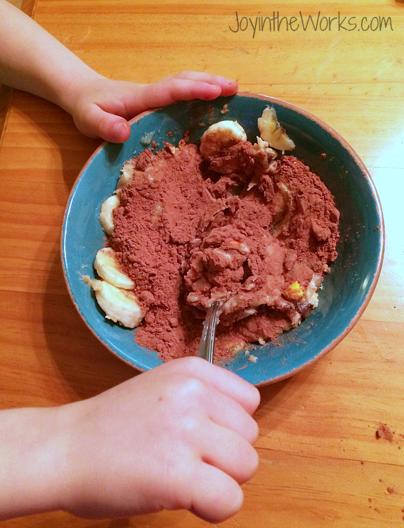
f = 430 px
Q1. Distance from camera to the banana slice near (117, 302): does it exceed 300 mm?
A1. nope

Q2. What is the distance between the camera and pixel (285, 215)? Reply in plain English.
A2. 252 mm or so.

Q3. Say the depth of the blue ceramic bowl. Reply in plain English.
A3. Close to 246 mm.

